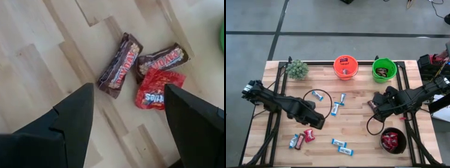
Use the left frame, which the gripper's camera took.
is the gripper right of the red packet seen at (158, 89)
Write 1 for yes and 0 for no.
0
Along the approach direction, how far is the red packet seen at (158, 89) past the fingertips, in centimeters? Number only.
19.3
